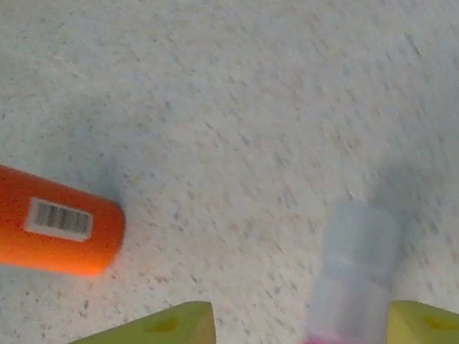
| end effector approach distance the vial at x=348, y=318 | 7.2 centimeters |
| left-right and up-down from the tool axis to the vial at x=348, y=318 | right 2.1 centimeters / down 7.3 centimeters |
